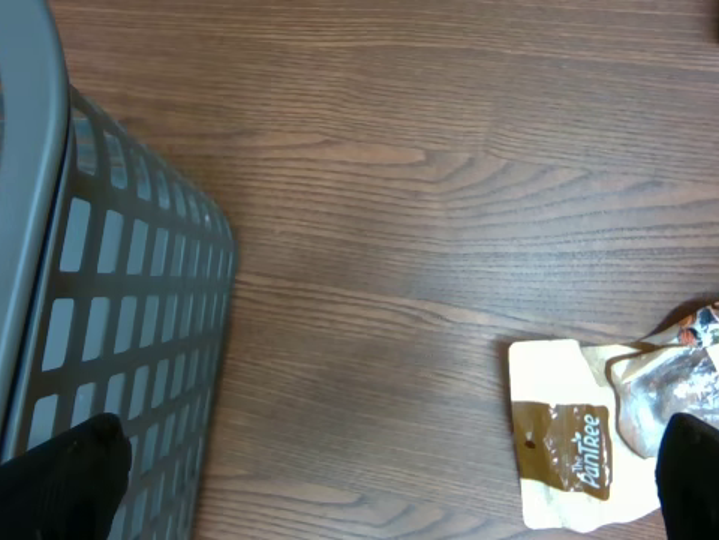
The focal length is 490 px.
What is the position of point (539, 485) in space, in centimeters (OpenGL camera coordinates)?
(13.8, -16.5, -36.8)

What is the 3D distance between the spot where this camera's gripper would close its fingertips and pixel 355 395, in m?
0.312

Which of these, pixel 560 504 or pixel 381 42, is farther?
pixel 381 42

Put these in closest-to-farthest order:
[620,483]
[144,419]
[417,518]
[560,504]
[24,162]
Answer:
[24,162] → [144,419] → [620,483] → [560,504] → [417,518]

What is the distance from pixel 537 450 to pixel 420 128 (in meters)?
0.268

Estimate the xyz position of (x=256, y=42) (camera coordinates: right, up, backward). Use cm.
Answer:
(-8.9, 19.8, -42.6)

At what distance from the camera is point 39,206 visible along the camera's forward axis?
137 mm

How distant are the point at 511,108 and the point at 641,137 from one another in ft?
0.343

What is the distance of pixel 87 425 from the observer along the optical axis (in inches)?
3.42

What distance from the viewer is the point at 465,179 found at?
39.6 centimetres

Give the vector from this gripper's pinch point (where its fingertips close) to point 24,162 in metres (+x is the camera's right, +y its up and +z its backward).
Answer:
(-0.095, 0.064, -0.043)

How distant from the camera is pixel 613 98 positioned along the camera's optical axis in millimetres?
384

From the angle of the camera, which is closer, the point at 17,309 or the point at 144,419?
the point at 17,309

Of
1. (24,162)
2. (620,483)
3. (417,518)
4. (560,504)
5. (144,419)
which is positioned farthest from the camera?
(417,518)

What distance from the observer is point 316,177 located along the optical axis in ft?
1.353

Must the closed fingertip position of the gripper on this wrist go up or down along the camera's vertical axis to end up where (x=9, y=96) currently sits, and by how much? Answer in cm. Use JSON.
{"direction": "up", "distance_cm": 8.3}

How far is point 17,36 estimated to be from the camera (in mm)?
140

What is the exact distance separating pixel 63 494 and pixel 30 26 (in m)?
0.132

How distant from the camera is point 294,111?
0.418 metres

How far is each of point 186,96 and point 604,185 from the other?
1.185 ft

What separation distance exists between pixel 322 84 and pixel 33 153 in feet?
1.022

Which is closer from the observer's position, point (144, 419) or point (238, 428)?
point (144, 419)

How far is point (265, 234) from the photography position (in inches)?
16.37

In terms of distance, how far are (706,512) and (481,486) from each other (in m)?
0.345

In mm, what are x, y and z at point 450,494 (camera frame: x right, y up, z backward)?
(73, -179, -386)

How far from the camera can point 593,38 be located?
389 millimetres

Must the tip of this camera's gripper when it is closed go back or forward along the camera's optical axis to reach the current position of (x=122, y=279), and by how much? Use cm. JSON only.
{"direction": "forward", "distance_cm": 12.0}
